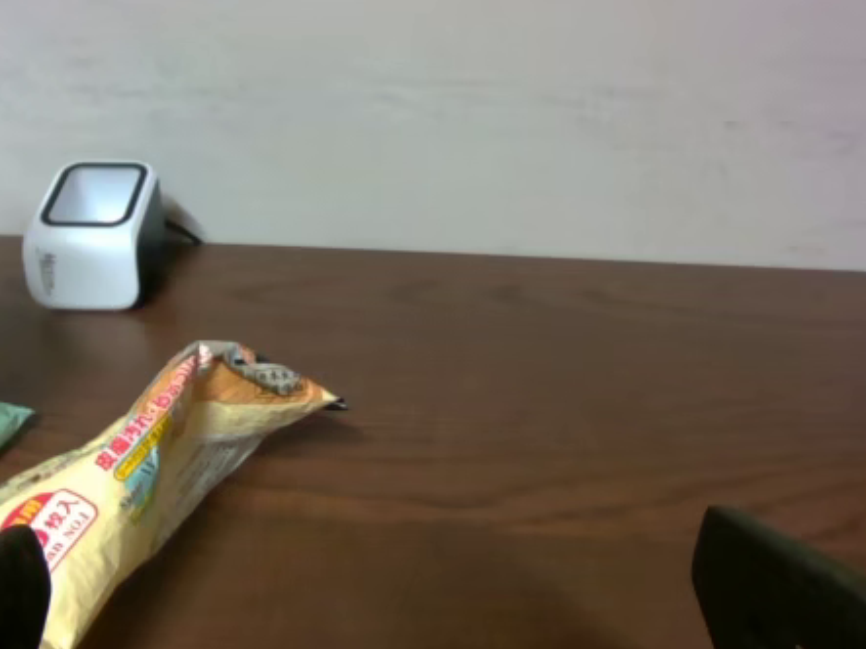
Question: Because of the white barcode scanner, which side of the frame is the safe lane, right or left?
A) left
B) right
Answer: B) right

Question: Rotate the picture 90 degrees anticlockwise: which edge, top or bottom, is the white barcode scanner now closer to?
A) bottom
B) top
Answer: A) bottom

